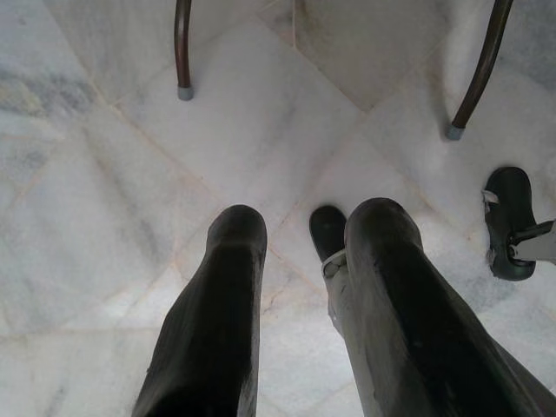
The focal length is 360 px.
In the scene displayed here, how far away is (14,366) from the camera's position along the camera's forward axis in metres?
0.692

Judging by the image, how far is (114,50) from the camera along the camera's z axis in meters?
0.611

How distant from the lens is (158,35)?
607 mm

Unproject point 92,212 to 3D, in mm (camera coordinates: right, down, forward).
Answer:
(-344, 9, 645)

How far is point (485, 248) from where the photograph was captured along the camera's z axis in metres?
0.610

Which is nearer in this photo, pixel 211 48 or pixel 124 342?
pixel 211 48

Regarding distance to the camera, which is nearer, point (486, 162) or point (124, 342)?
point (486, 162)

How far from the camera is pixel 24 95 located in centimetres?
63.7

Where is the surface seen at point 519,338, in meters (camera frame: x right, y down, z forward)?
(0.421, 0.231, 0.624)

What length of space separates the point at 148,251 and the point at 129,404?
0.309 metres

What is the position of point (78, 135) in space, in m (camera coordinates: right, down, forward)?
(-0.362, -0.129, 0.631)

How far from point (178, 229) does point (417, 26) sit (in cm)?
53.1

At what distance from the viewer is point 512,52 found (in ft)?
1.891

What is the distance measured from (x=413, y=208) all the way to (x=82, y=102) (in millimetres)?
606

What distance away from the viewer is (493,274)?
0.614 m

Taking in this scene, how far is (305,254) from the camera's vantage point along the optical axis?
626 millimetres

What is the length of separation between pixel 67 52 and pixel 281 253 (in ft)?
1.688

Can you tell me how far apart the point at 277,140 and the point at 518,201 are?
40.1 cm

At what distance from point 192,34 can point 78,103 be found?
23.7 centimetres

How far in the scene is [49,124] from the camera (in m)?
0.635
